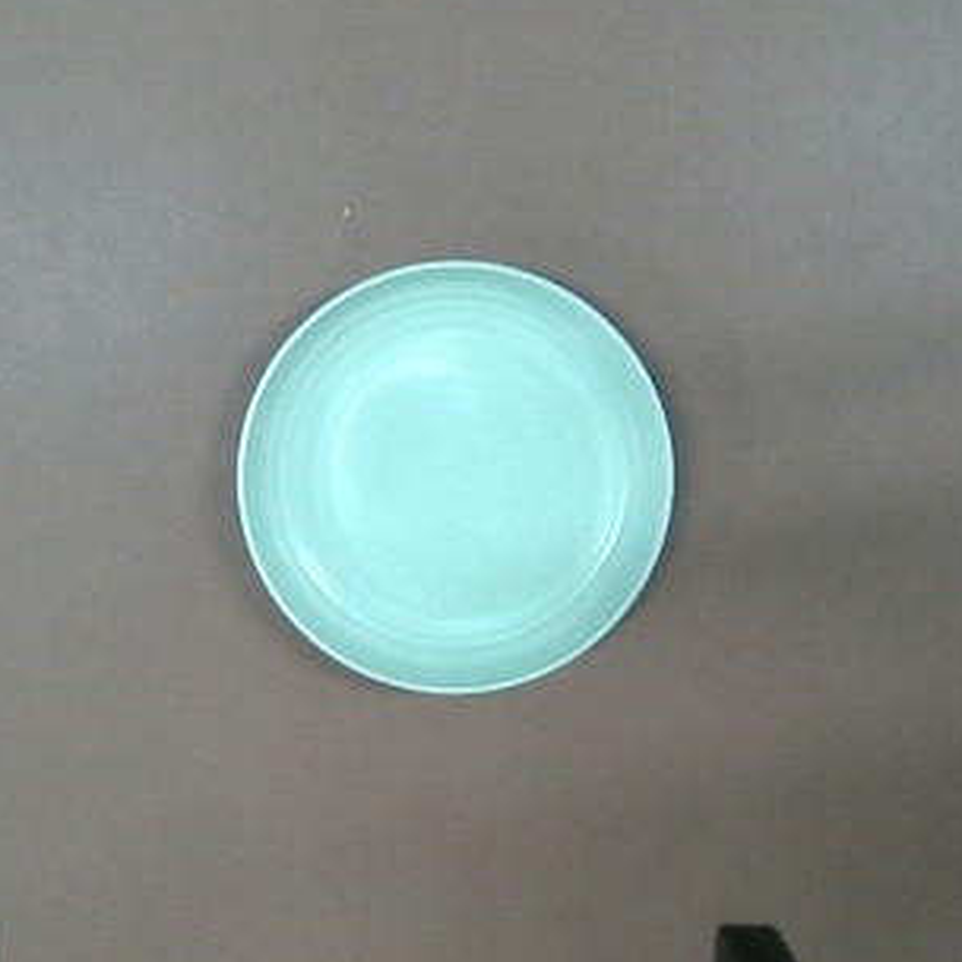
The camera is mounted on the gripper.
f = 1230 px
The pale mint-green button is how far from the camera? Answer: 0.542 m
Does the pale mint-green button measure wider than 0.4 m across? Answer: No
